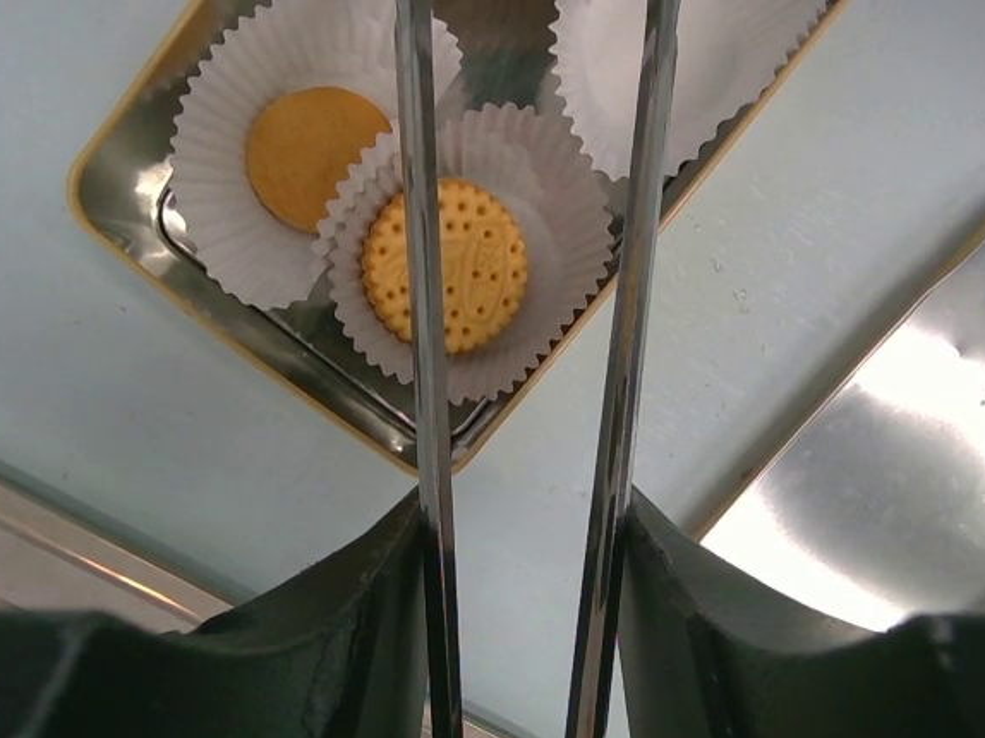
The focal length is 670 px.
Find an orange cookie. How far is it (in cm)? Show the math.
Position in the image: (304, 141)
Endpoints: (264, 204), (347, 92)
Span in pixels = √((347 - 264)² + (204 - 92)²) = 139 px
Real span ≈ 4.0 cm
Distance from the camera = focal length × real span / span in pixels = 670 × 4.0 / 139 = 19.3 cm
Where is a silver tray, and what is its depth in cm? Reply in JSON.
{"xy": [922, 496], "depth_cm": 23.9}
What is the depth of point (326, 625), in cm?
7.3
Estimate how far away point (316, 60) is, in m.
0.18
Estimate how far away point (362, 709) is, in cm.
8.1
